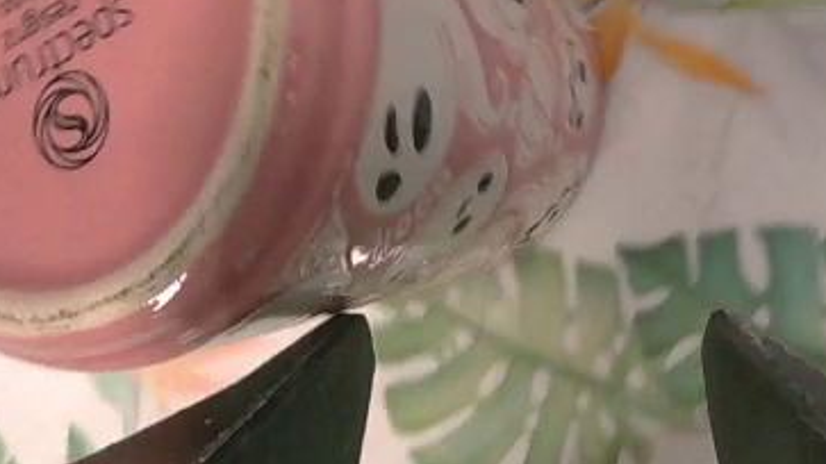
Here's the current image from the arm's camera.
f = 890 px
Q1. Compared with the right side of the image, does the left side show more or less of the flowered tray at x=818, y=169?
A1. less

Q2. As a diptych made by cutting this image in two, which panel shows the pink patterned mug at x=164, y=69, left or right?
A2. left

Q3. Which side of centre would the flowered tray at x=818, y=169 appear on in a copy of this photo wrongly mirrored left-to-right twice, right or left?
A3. right

